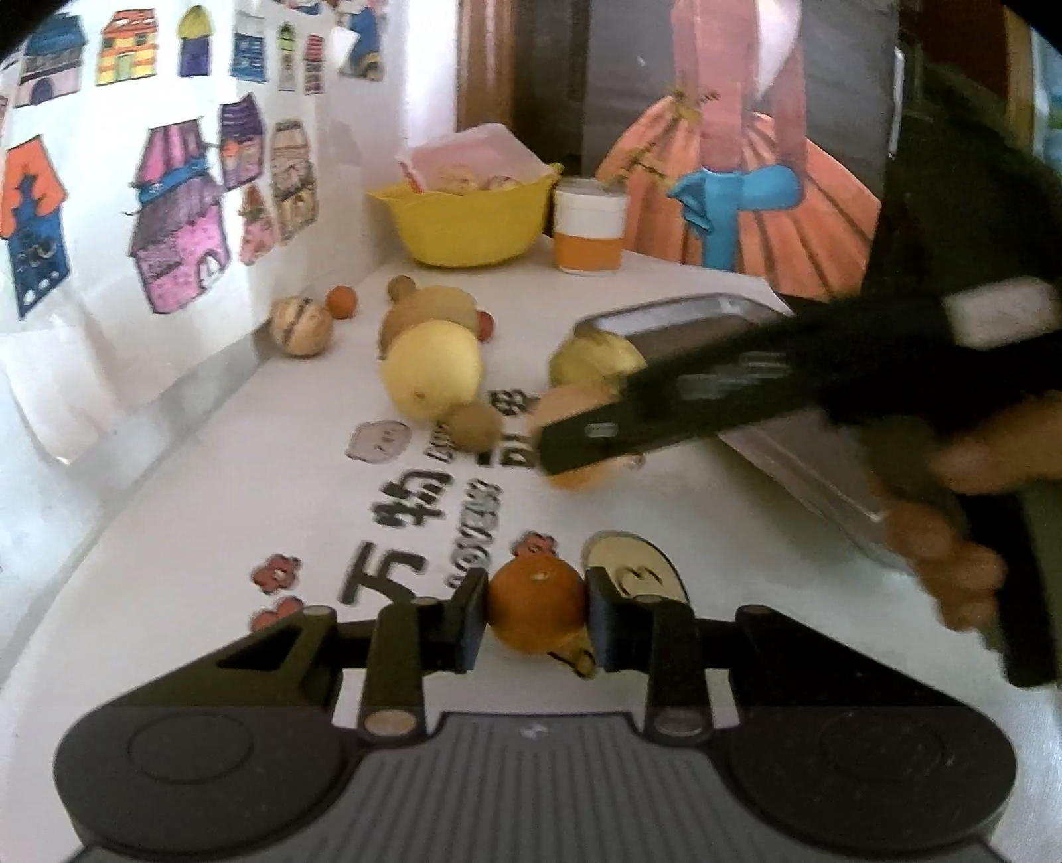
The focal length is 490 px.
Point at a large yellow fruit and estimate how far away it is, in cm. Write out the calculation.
Pixel: (433, 366)
Opposite edges: (388, 394), (478, 343)
Size in the image = √((478 - 388)² + (394 - 343)²) = 103 px
Actual size ≈ 5.5 cm
Distance = focal length · actual size / size in the image = 490 · 5.5 / 103 = 26.2 cm
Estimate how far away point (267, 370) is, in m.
0.319
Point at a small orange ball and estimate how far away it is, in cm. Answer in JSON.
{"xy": [536, 597], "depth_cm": 12.3}
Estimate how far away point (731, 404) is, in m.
0.109
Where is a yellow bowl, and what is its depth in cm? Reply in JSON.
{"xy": [477, 229], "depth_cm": 46.3}
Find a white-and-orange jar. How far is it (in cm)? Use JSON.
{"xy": [588, 208], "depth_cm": 46.9}
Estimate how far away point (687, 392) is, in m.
0.111
